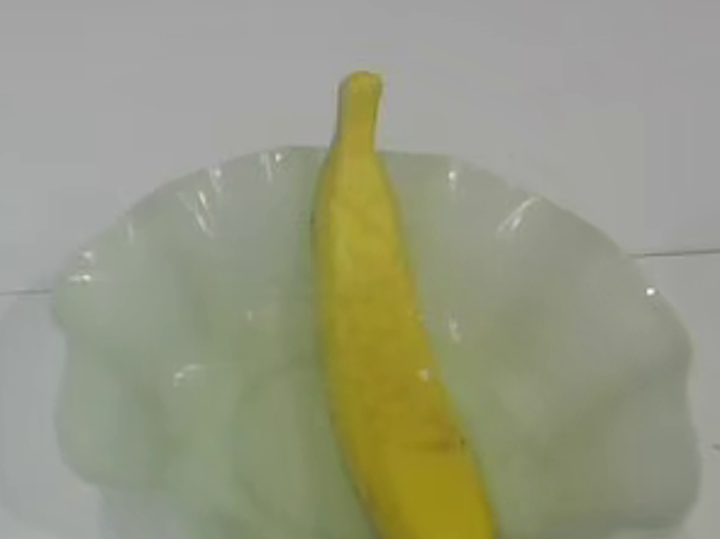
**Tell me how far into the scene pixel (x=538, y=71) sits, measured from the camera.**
25 inches.

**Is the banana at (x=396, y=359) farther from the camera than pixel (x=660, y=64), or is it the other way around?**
Pixel (x=660, y=64).

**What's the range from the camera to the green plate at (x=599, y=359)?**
17 inches.

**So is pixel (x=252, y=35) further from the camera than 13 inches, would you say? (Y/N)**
Y.

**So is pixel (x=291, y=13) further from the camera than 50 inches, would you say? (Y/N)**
N.

